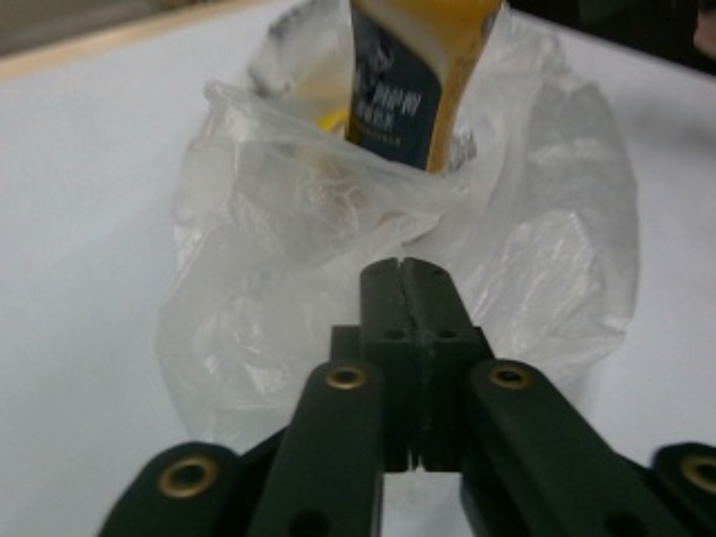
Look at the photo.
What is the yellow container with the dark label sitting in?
A clear plastic bag

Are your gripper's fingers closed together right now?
Yes, the two dark fingers are pressed together.

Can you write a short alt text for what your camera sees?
A dark gripper points toward a yellow bottle with a dark label in a crumpled see-through plastic bag on a white surface.

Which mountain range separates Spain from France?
The Pyrenees separate Spain from France.

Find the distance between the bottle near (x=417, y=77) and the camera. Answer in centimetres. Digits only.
19.8

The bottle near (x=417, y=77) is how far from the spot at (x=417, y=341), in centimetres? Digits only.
14.8

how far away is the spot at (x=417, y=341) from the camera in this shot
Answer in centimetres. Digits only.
8.2

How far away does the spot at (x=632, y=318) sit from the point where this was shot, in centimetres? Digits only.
24.9

